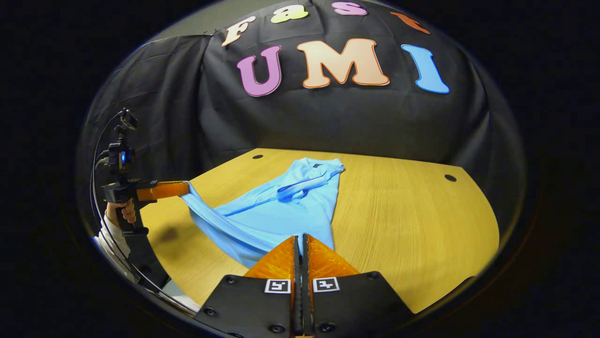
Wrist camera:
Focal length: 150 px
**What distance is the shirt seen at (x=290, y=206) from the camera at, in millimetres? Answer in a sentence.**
From the lens, the shirt seen at (x=290, y=206) is about 336 mm away.

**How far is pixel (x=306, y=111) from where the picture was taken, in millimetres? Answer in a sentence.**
The estimated depth of pixel (x=306, y=111) from the camera is 619 mm.

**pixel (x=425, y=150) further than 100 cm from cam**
No

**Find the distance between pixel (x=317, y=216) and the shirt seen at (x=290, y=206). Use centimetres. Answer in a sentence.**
Pixel (x=317, y=216) and the shirt seen at (x=290, y=206) sit about 7.5 cm from each other.

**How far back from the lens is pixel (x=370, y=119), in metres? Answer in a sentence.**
Pixel (x=370, y=119) sits 0.519 m from the camera.

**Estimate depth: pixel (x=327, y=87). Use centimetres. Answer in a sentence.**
In camera coordinates, pixel (x=327, y=87) has a depth of 52.1 cm.

